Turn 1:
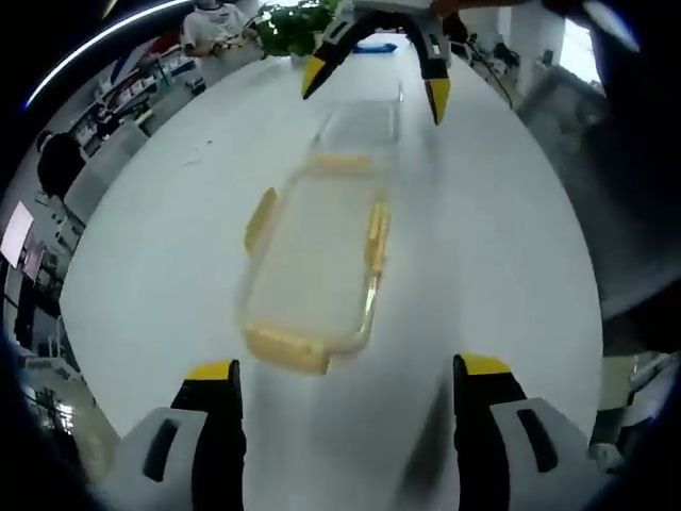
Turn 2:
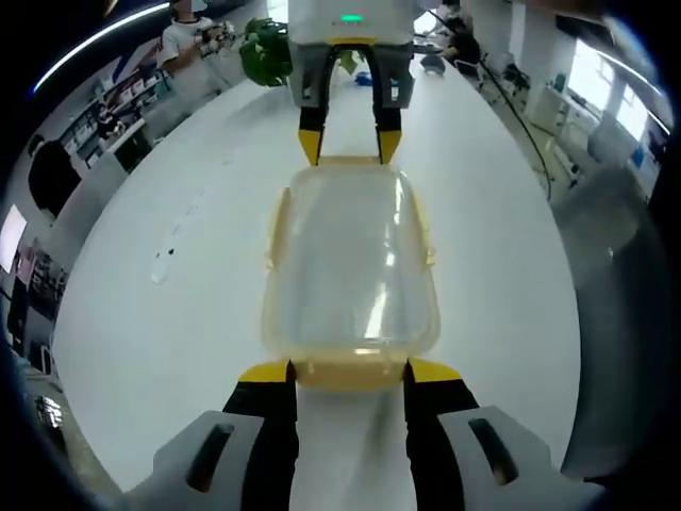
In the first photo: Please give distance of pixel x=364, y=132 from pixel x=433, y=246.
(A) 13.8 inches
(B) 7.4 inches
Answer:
B
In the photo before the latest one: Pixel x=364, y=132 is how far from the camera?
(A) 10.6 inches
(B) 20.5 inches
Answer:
A
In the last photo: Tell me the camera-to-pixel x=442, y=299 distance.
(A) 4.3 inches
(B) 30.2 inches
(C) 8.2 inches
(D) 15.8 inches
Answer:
C
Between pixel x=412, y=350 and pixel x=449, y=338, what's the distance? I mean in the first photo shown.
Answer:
1.1 inches.
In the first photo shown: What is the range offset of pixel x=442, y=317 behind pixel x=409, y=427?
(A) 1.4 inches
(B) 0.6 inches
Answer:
A
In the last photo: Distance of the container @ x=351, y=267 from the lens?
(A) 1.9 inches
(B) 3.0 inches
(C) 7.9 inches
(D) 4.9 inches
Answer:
C
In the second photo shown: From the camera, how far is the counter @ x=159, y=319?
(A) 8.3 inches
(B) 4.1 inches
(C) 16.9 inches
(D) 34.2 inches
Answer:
A
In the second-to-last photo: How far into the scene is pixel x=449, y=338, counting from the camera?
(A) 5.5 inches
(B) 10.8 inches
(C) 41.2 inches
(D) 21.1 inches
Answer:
A
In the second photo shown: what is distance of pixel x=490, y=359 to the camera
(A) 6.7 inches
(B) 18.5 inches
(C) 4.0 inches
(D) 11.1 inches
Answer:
A
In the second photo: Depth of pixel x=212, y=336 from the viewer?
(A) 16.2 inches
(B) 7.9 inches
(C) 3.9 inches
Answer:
B
